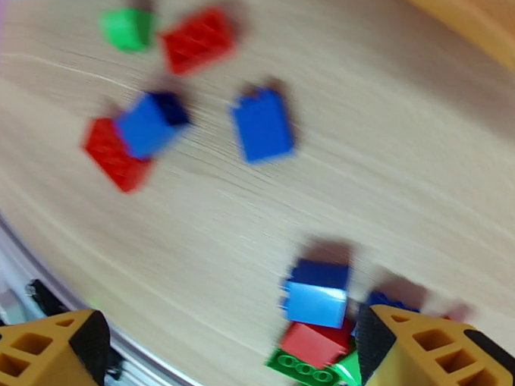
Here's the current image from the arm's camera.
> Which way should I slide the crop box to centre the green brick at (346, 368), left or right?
Right
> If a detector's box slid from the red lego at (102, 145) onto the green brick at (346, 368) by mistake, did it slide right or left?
Right
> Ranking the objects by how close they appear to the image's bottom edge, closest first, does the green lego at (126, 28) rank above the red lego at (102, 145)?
No
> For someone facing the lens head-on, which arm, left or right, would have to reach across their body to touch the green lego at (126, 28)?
Left
